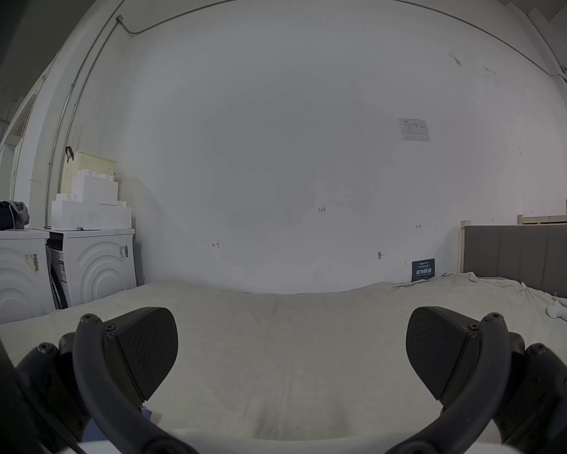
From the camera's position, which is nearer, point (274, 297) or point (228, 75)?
point (274, 297)

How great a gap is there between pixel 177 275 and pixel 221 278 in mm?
332

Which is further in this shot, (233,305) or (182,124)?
(182,124)

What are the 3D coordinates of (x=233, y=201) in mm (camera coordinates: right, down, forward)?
(-307, -150, 1232)

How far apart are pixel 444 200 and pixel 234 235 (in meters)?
1.369

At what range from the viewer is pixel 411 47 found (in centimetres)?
104.6

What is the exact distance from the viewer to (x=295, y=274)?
1.193 meters

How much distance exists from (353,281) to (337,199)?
0.489 metres

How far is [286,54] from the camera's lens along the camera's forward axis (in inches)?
46.19

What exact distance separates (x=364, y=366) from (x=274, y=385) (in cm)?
23.3

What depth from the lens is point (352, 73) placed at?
112.4cm

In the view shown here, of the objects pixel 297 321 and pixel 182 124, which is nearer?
pixel 297 321

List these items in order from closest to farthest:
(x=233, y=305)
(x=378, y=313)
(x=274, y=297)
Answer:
(x=378, y=313) < (x=233, y=305) < (x=274, y=297)

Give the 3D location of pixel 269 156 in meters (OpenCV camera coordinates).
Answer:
(-0.085, -0.426, 1.204)

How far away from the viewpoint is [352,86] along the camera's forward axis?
3.707ft

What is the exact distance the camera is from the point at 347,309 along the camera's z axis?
2.722 feet

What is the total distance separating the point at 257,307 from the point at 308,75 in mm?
1451

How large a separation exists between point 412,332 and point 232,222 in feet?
3.989

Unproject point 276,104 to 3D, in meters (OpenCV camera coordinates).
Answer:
(-0.051, -0.794, 1.191)

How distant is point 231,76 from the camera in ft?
4.005

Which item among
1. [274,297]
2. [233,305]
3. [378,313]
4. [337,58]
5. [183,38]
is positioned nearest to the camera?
[378,313]

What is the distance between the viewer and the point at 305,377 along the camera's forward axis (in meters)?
0.434

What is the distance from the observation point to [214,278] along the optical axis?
1.248 metres
